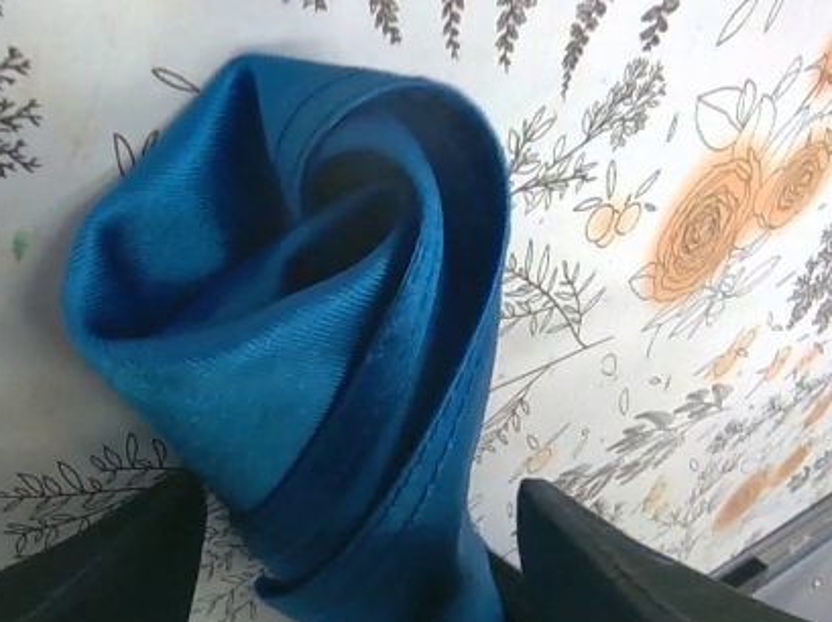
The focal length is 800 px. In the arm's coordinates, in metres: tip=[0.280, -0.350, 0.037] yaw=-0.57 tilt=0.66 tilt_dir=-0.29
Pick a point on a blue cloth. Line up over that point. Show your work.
Blue cloth: pixel (285, 279)
Where the gripper would land: (355, 494)
Offset right in the image ≈ -0.011 m
Offset up in the image ≈ 0.051 m
Image right, in the arm's axes = (cos(yaw), sin(yaw)) = (cos(-0.57), sin(-0.57)) = (0.842, -0.540)
Image up, in the arm's axes = (-sin(yaw), cos(yaw)) = (0.540, 0.842)
Move = offset right × image right + offset up × image up = -0.011 × (0.842, -0.540) + 0.051 × (0.540, 0.842) = (0.018, 0.049) m
New position = tip + move = (0.280, -0.350) + (0.018, 0.049) = (0.298, -0.301) m
Length of the move = √(0.018² + 0.049²) = 0.052 m
Lined up before the move (within 0.02 m)? 0.052 ≥ 0.02, so no
